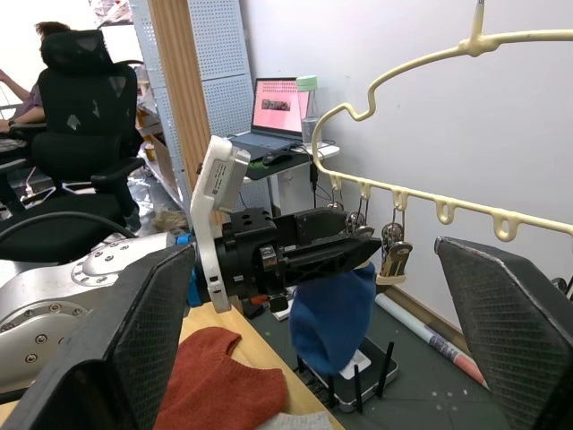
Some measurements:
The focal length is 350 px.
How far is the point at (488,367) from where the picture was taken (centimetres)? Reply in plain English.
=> Estimated at 8.0cm.
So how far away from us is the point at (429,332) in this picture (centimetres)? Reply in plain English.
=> Around 118.5cm.
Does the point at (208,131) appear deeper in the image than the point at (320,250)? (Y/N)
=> Y
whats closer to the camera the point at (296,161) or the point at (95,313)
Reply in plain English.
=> The point at (95,313) is closest.
